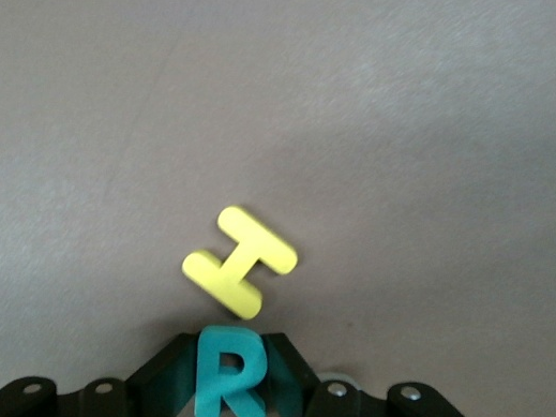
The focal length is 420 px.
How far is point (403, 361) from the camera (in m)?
0.151
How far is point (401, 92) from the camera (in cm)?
14.8
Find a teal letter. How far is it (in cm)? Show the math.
Pixel: (218, 381)
Endpoints: (197, 374), (262, 378)
Size in pixels = √((262 − 197)² + (378 − 374)²) = 65 px
Actual size ≈ 2.3 cm
Distance = focal length × actual size ÷ size in pixels = 420 × 2.3 ÷ 65 = 14.9 cm
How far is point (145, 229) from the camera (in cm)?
15.1
